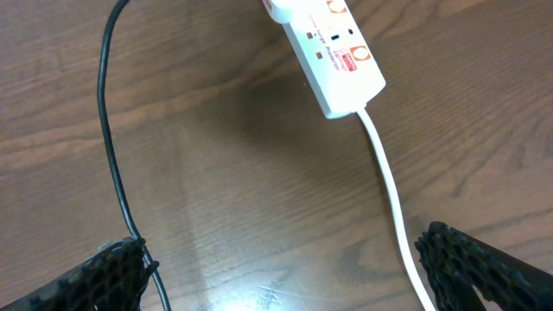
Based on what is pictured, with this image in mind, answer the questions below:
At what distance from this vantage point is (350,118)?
0.926 ft

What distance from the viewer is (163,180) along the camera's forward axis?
26.7 cm

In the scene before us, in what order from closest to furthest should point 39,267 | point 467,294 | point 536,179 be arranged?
point 467,294 < point 39,267 < point 536,179

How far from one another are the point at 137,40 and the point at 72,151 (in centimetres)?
12.9

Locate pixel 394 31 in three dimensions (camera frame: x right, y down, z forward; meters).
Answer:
(0.129, -0.132, 0.299)

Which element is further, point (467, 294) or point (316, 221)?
point (316, 221)

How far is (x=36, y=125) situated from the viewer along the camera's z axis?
0.888 feet

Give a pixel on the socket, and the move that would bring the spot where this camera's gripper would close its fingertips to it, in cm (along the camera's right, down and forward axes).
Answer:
(333, 47), offset (5.6, -13.6, 17.1)

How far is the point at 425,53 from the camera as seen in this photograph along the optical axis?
0.30 metres

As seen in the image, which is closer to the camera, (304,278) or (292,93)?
(304,278)

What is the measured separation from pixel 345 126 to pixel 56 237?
0.29 metres

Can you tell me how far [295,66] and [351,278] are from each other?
0.700 ft

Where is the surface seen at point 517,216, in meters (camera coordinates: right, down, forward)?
(0.239, 0.061, 0.273)

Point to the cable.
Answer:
[106,130]

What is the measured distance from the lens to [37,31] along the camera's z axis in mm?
286

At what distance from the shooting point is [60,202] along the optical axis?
260mm

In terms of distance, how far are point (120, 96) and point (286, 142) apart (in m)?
0.17

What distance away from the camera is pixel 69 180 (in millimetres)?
264

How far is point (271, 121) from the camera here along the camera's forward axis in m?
0.28
